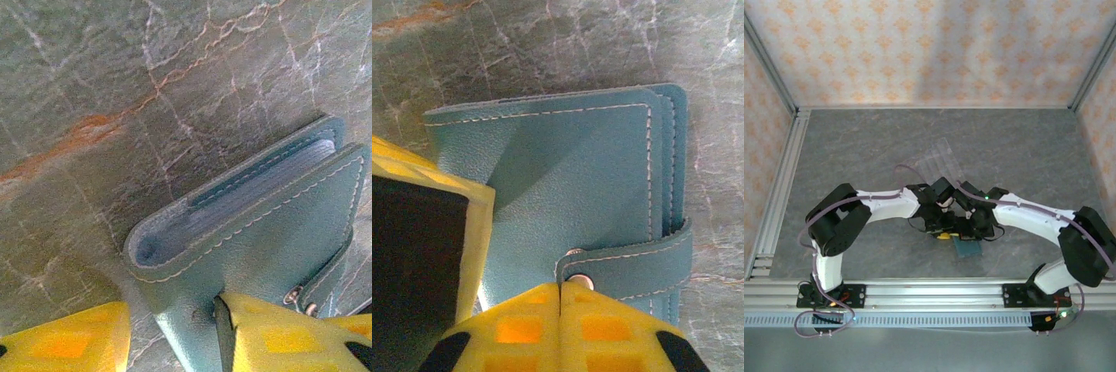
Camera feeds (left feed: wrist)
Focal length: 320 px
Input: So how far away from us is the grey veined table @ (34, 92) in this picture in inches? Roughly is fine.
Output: ~2 in
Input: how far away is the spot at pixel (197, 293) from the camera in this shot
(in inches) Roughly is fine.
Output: ~3 in
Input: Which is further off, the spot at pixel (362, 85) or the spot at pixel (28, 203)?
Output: The spot at pixel (362, 85)
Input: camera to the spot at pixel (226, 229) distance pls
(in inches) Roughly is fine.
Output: ~3 in
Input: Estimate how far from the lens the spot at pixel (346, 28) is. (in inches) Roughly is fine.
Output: ~3 in
